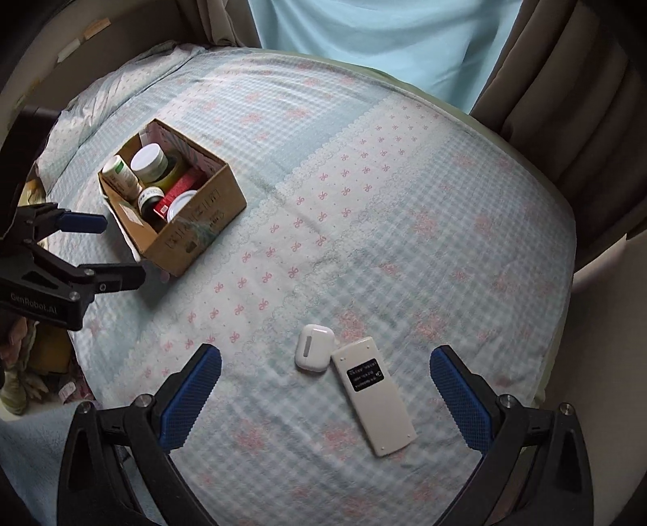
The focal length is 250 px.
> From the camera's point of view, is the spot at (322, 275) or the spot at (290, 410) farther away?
The spot at (322, 275)
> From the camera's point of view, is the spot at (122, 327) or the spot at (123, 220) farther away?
The spot at (122, 327)
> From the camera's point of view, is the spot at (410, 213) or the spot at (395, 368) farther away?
The spot at (410, 213)
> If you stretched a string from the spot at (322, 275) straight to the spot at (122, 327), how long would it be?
13.5 inches
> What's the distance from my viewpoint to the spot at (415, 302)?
12.4 inches
